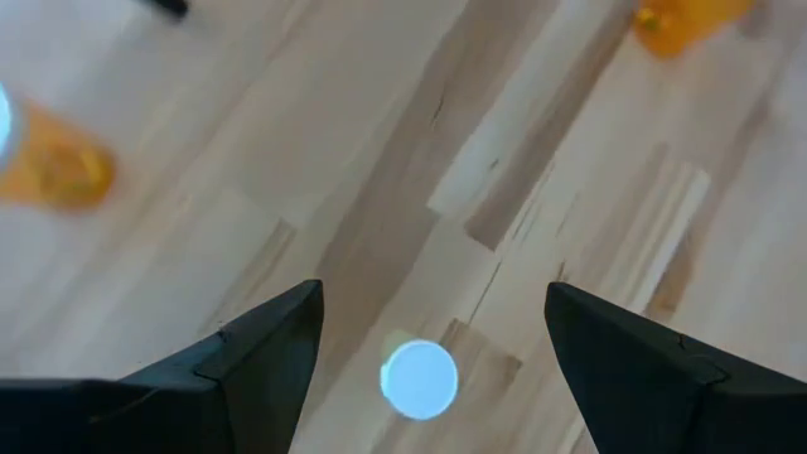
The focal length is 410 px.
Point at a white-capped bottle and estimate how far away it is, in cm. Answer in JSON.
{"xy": [419, 377], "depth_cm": 20.1}
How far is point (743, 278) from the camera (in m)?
0.23
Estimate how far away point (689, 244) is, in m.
0.23
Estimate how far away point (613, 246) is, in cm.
22.3
